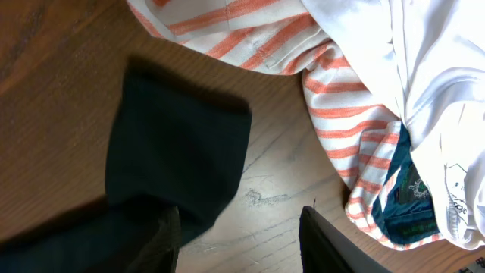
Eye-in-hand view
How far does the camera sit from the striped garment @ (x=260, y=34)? 16.6 centimetres, roughly.
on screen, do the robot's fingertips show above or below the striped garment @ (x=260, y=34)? In the camera image, the robot's fingertips are below the striped garment @ (x=260, y=34).
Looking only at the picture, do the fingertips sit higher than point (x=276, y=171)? No.
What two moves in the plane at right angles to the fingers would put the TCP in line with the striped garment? You'd go 1.3 centimetres right and 6.4 centimetres up.
